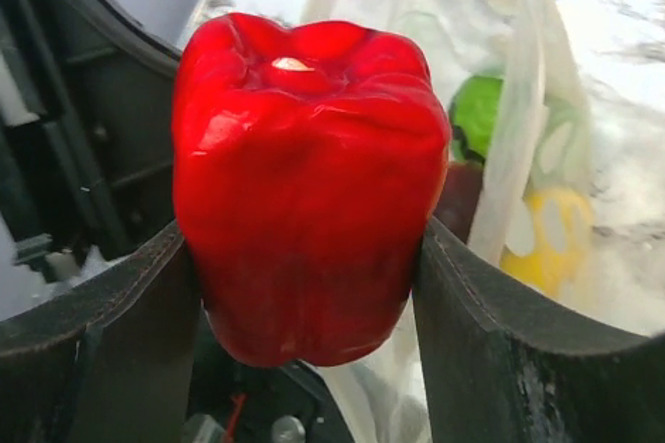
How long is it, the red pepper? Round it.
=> 0.08 m
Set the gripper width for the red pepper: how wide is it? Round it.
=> 0.06 m
